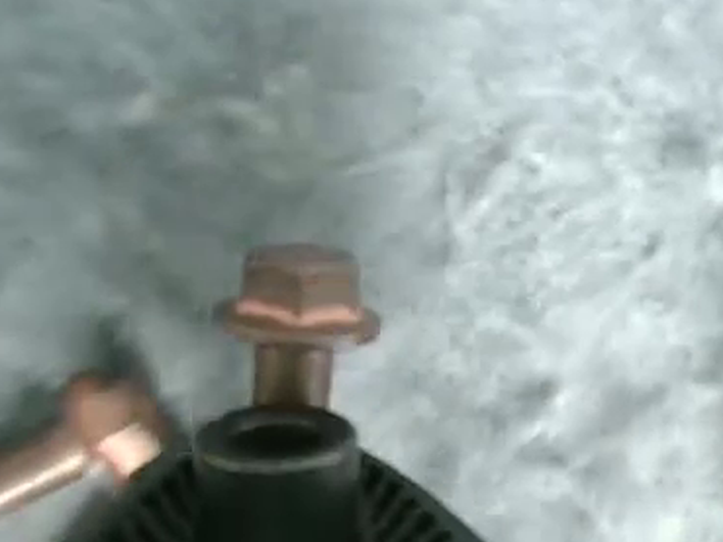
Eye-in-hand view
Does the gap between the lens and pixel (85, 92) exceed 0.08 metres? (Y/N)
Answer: Y.
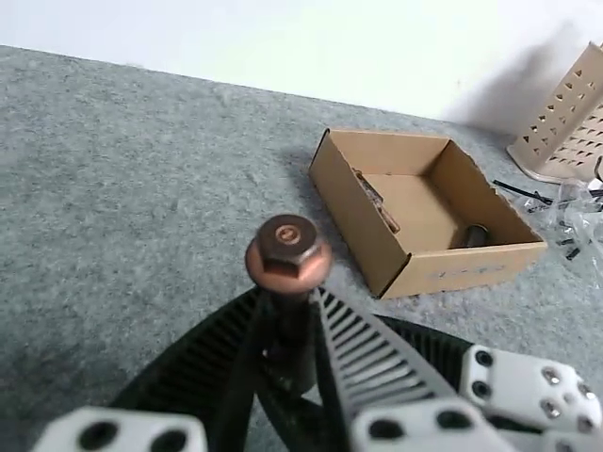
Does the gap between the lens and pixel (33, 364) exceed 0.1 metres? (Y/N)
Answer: Y.
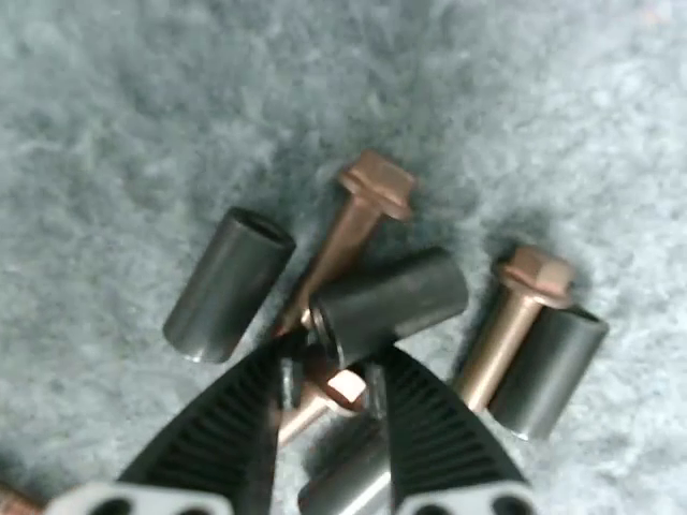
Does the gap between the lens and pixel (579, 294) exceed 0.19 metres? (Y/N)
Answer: N.
